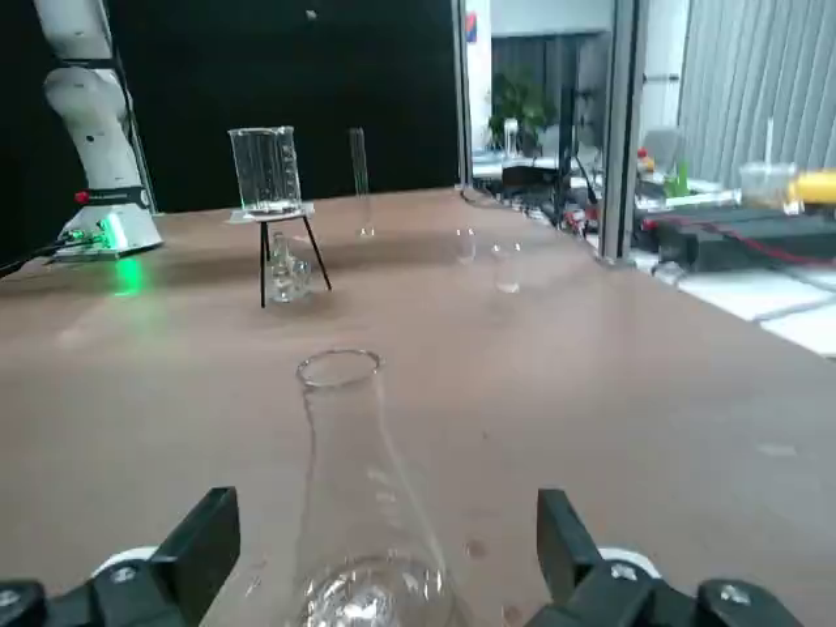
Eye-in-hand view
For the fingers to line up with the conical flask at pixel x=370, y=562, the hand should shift 21 mm left.
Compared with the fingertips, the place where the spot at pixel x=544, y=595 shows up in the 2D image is lower.
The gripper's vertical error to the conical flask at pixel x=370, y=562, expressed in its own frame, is 103 mm down.
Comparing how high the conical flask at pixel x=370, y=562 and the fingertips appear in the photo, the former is lower.
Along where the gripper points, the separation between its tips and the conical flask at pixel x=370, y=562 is 124 mm.
